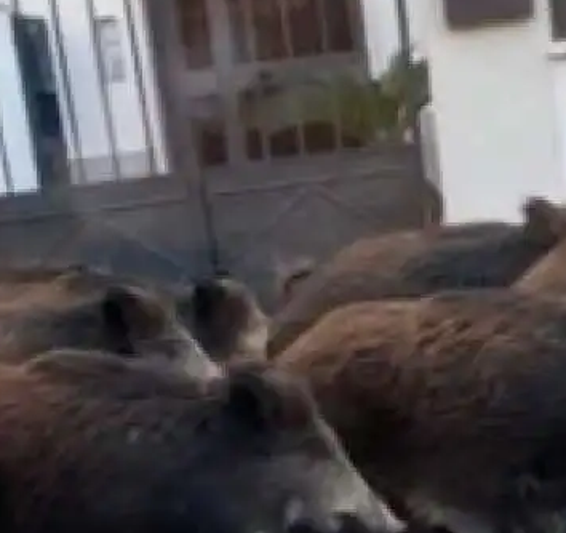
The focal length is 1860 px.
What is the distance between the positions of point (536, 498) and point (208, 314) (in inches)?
71.5

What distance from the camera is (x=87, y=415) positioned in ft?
15.9

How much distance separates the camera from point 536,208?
260 inches

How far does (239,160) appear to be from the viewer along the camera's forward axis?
37.2 feet

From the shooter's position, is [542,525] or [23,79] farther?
[23,79]

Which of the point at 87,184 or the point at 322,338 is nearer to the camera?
the point at 322,338

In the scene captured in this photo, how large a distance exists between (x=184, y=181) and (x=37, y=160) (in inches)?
91.5

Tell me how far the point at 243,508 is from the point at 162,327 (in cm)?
138

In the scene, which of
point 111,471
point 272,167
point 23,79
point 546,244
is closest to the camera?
point 111,471

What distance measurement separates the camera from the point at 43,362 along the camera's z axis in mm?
5066

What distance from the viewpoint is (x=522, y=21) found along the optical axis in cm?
901

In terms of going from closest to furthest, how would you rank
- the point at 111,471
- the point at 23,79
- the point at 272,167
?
the point at 111,471
the point at 272,167
the point at 23,79

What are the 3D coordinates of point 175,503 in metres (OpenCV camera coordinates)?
(-0.28, 0.60, 4.74)

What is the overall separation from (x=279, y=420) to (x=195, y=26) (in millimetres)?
8715

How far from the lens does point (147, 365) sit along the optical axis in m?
5.19

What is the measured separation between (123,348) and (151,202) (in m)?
3.69

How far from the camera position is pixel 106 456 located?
478 centimetres

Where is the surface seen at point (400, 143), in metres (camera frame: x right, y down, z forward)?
(0.61, -0.64, 9.67)

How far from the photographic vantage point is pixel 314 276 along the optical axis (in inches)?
267

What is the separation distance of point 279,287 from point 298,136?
402 cm

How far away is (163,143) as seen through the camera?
1283cm

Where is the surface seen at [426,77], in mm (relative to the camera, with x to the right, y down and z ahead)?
(771, -1015, 10048)

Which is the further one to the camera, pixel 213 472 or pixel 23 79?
pixel 23 79
